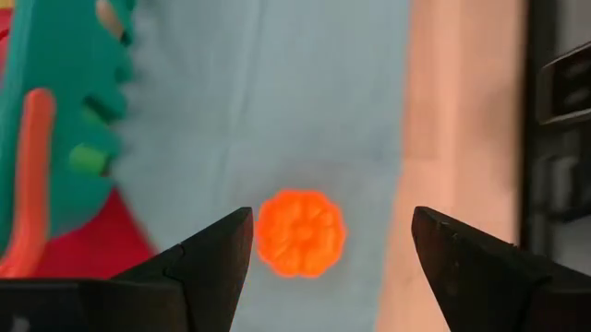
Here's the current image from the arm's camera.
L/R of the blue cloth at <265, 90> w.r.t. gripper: left
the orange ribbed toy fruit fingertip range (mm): 55
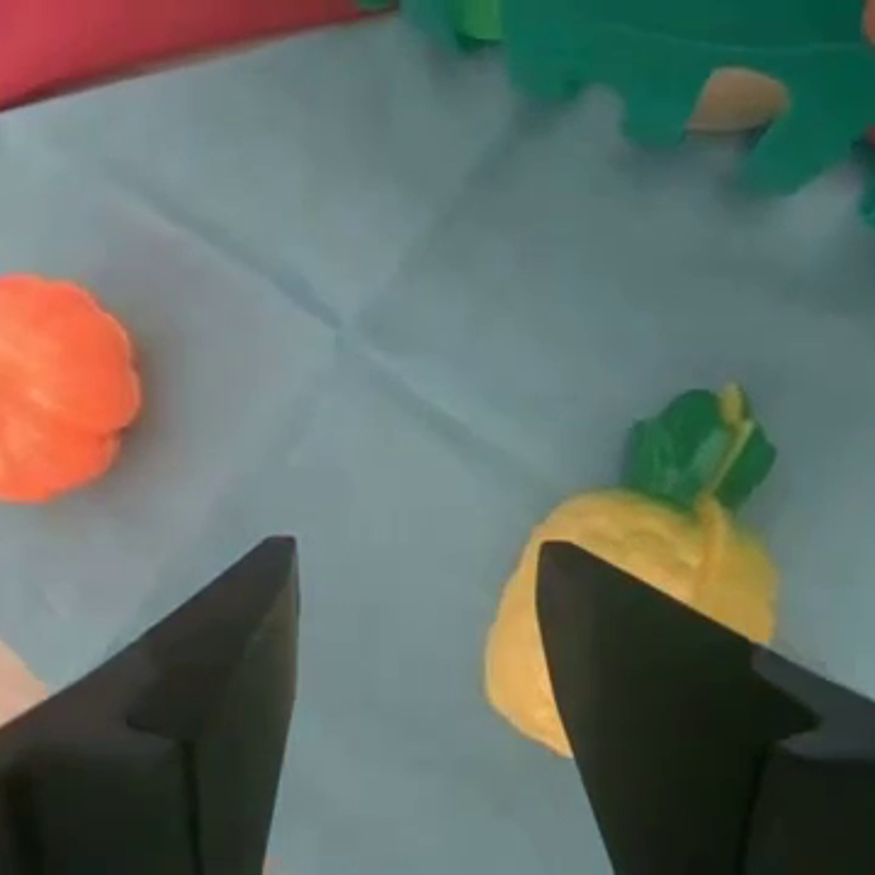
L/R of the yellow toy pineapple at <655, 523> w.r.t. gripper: right
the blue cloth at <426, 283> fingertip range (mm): 97
